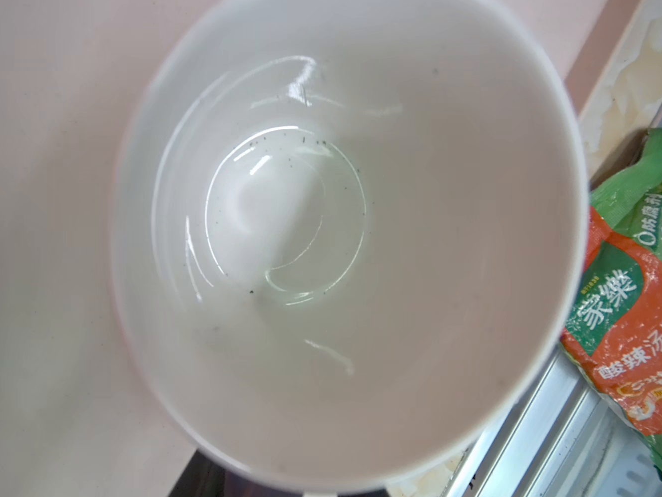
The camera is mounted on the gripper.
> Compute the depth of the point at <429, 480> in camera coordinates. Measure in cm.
18.6 cm
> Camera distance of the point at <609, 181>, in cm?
18.4 cm
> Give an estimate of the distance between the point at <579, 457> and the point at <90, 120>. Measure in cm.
29.3 cm
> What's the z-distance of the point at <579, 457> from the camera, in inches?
8.4 in
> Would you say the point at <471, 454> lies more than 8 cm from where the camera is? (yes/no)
Yes
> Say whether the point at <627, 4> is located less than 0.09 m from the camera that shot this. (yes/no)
No
